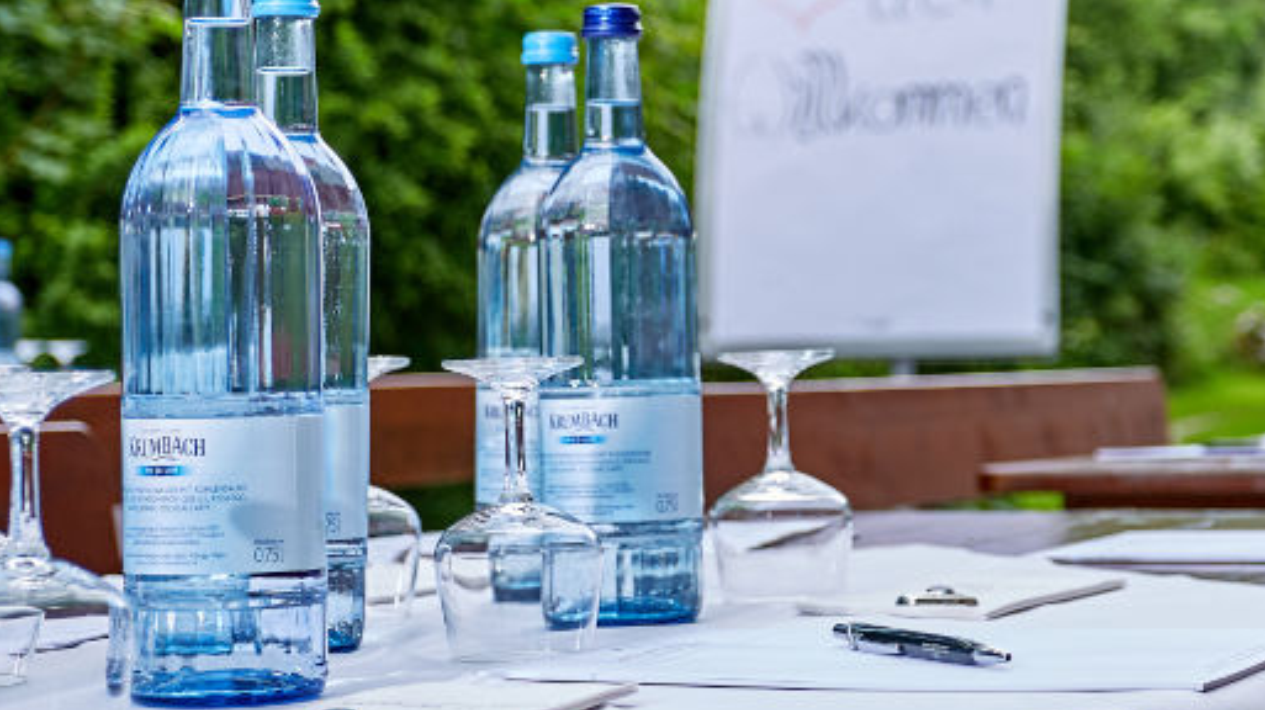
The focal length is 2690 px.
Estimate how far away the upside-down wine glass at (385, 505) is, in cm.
154.6
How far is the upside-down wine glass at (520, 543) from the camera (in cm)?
138.5
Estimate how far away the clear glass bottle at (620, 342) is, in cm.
155.3
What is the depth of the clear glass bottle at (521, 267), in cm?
174.3
